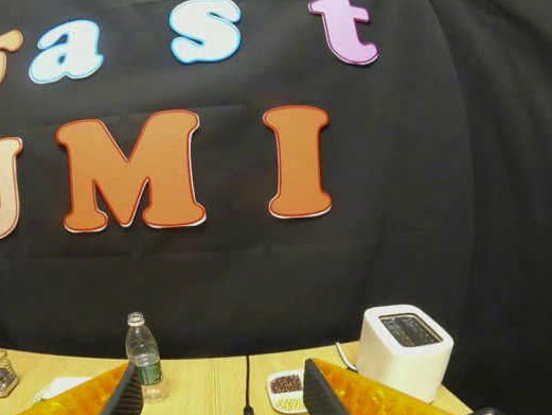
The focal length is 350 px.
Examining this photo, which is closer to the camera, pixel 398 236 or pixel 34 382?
pixel 34 382

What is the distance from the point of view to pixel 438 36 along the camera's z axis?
85.7cm

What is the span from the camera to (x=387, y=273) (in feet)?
2.782

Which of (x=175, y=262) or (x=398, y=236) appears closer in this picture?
(x=175, y=262)

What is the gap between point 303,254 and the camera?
2.669 ft

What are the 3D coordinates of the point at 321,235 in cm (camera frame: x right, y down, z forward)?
(11.2, 7.5, 81.8)

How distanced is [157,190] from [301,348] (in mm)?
586

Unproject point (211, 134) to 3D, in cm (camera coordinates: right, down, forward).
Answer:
(-14.7, -19.5, 76.9)

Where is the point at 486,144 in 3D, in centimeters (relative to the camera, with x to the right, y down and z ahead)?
(61.1, -20.1, 81.6)

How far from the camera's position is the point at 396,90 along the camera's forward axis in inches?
32.94

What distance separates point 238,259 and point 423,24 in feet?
3.204

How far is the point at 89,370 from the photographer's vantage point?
63.6 centimetres

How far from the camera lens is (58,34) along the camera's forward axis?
2.265 ft

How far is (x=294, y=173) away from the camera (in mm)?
802

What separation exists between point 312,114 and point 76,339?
2.979ft

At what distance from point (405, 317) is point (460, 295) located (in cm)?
44.0

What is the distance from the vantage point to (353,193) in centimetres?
82.6

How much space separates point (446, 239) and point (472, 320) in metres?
0.289

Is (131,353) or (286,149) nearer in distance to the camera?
(131,353)

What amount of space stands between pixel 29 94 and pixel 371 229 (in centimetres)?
98.7

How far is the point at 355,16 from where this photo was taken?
82.3 cm
